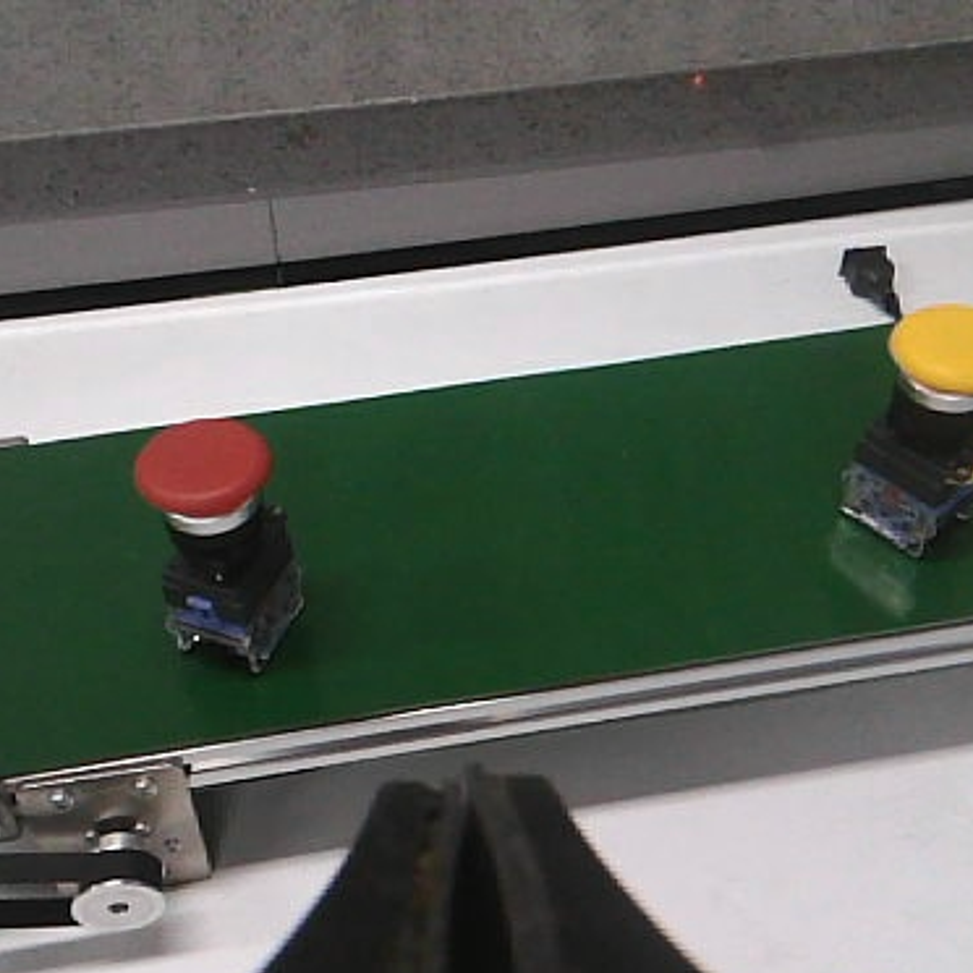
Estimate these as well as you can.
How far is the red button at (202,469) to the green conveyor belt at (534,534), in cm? 13.0 cm.
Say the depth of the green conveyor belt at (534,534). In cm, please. 43.8 cm.
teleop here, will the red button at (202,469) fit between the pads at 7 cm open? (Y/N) Y.
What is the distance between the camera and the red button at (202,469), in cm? 35.2 cm.
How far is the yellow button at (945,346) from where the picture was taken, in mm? 380 mm.
